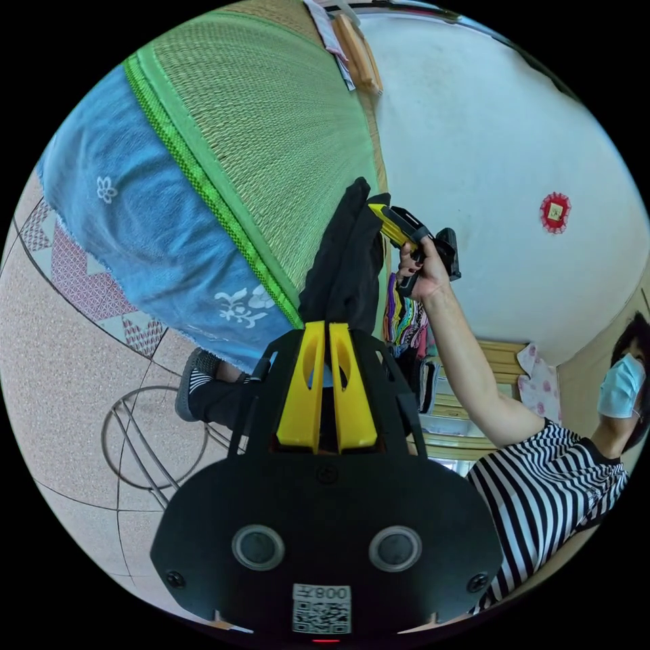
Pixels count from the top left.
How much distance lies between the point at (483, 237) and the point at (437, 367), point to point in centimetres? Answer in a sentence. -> I'd say 113.6 centimeters.
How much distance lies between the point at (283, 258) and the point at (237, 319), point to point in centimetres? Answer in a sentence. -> I'd say 9.3 centimeters.
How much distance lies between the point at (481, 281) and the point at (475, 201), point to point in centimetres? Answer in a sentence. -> I'd say 72.2 centimeters.
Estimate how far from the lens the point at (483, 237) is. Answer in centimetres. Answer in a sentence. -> The camera is 96.2 centimeters from the point at (483, 237).
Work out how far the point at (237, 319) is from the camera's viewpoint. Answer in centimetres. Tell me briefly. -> About 21.6 centimeters from the camera.
